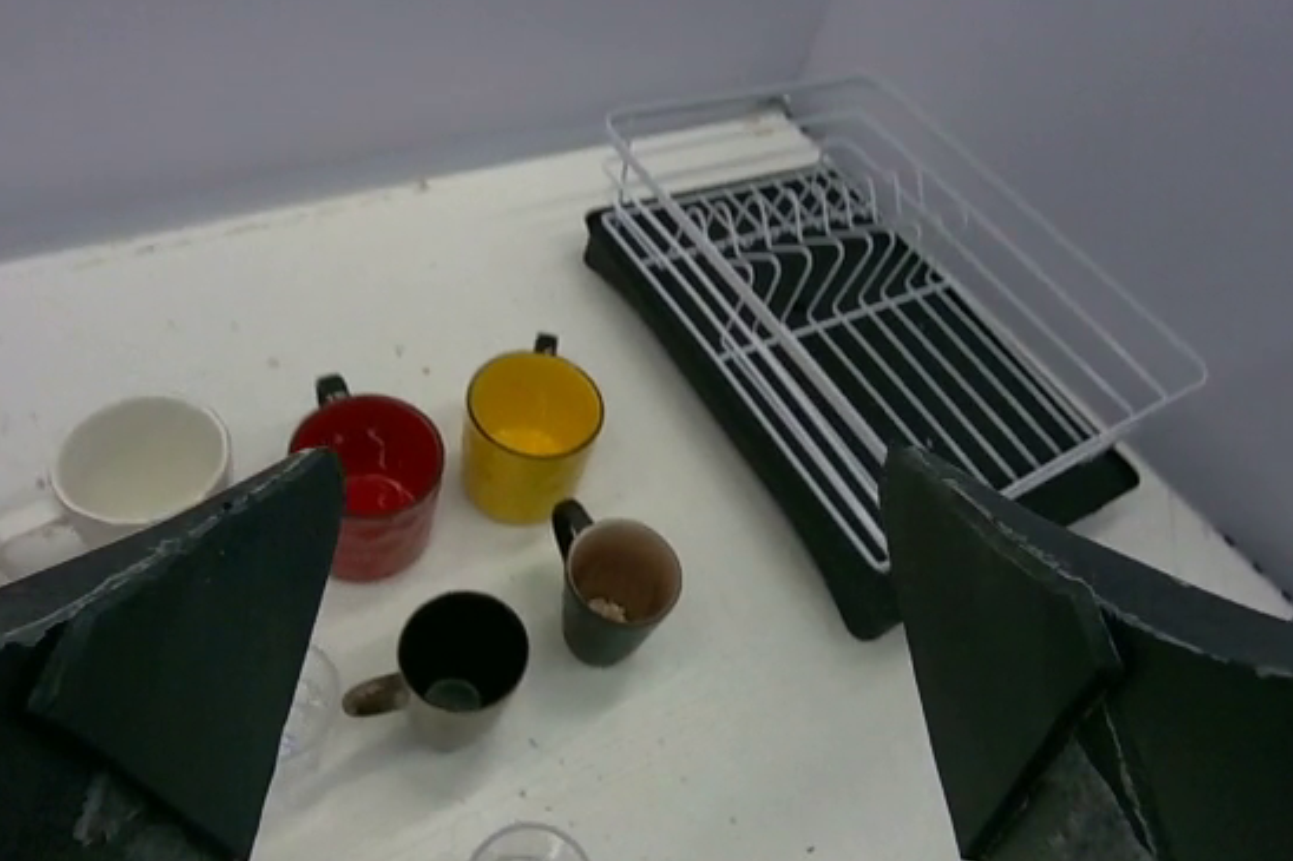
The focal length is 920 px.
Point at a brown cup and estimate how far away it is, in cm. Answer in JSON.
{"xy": [621, 593], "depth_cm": 56.9}
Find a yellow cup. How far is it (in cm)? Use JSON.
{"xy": [532, 428], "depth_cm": 64.9}
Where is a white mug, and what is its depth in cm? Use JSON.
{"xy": [145, 458], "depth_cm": 49.7}
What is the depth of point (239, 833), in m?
0.114
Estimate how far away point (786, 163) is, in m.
0.993
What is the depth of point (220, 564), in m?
0.109
